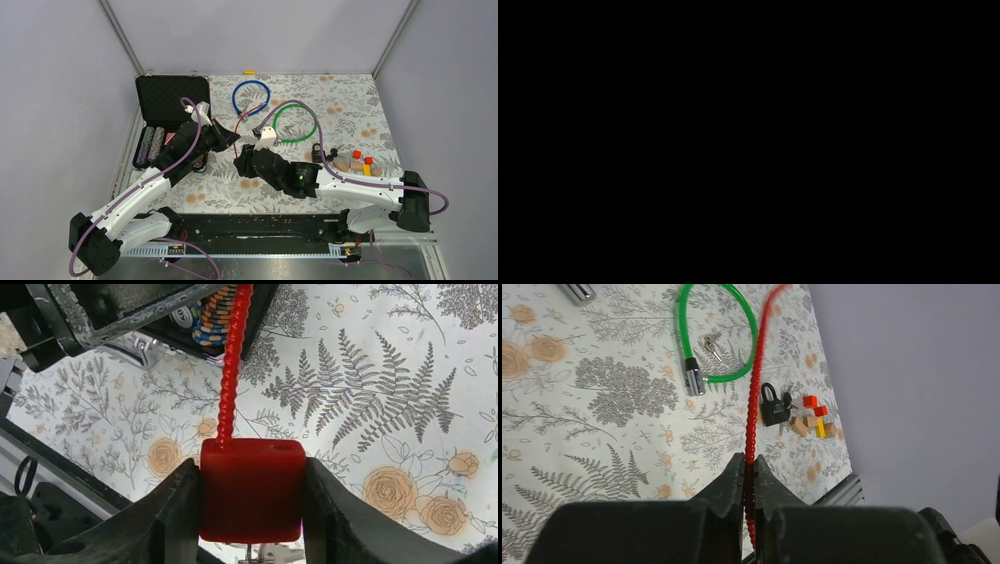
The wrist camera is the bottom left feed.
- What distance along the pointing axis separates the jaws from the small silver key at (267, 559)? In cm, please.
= 5.5
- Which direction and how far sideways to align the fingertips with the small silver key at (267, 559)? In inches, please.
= 0.5 to the right
